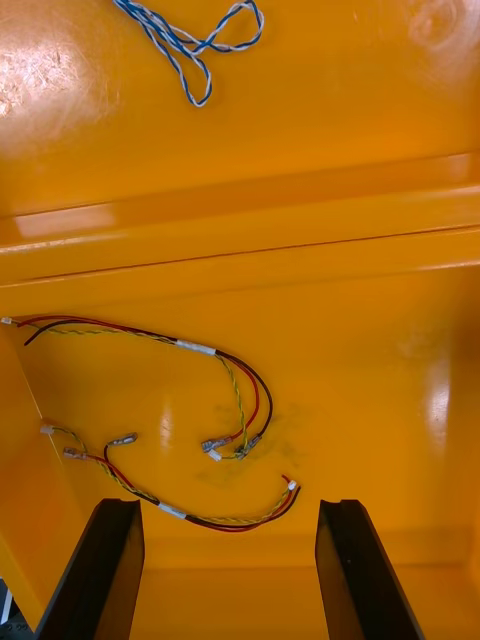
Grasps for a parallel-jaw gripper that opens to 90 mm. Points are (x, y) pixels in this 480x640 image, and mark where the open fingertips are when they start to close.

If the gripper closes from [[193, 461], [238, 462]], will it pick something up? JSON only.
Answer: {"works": false, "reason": "misses"}

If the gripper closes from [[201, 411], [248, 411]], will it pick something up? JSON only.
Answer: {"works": false, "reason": "misses"}

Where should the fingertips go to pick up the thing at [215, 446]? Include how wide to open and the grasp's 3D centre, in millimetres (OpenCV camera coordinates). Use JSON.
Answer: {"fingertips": [[187, 437], [240, 456]], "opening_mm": 39, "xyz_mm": [-12, 87, 270]}

